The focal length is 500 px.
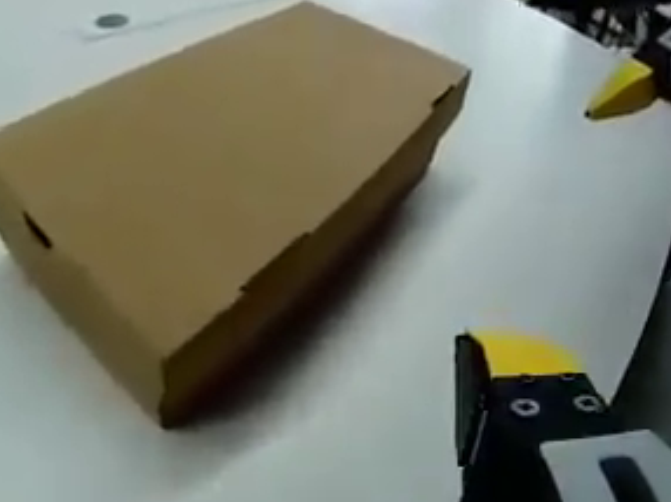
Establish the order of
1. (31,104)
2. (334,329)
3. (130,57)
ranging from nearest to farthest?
1. (334,329)
2. (31,104)
3. (130,57)

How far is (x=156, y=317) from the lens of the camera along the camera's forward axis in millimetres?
169

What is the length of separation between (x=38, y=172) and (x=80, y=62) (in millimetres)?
286

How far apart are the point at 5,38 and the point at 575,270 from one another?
23.81 inches

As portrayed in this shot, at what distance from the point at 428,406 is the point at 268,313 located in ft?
0.369

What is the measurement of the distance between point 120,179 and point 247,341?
0.096 meters

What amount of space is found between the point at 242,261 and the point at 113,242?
0.052 metres

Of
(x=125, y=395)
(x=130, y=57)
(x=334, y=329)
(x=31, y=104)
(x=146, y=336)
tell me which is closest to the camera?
(x=146, y=336)

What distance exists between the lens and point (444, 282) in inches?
13.17

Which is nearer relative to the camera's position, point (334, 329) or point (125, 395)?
point (125, 395)

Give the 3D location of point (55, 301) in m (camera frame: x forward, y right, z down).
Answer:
(0.229, -0.142, 0.033)

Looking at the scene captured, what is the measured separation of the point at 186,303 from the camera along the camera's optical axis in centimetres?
17.6

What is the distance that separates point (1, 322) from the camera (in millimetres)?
235

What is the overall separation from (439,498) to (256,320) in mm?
140

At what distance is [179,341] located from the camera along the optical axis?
166 millimetres

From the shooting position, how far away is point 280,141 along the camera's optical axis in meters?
0.248

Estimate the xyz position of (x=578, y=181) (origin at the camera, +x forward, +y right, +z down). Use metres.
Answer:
(0.446, 0.242, -0.051)

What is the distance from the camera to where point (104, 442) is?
0.216 meters

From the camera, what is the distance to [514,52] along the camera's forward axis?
2.047ft

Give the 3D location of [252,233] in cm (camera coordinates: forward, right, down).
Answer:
(20.5, -3.4, -0.7)

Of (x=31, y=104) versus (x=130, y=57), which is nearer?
(x=31, y=104)

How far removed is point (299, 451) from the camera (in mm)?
241

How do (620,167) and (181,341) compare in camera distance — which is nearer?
(181,341)
